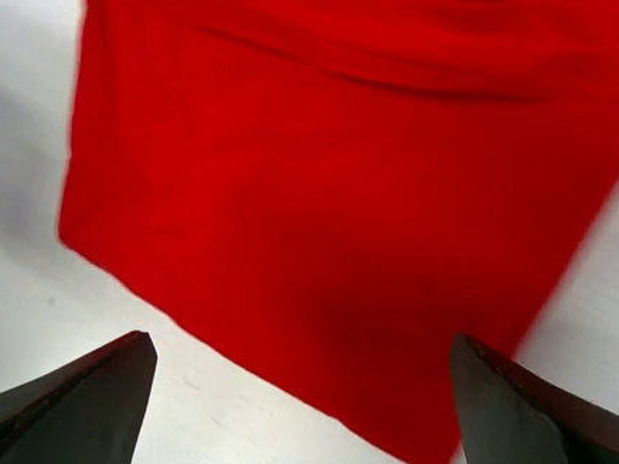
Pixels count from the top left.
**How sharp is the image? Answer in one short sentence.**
The image is rather soft and blurry.

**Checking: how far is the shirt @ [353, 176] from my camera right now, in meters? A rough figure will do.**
approx. 0.22m

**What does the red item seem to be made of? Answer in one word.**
Fabric

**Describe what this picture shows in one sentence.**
A piece of bright red cloth lies on a pale surface, with two dark gripper fingers reaching in from the bottom corners.

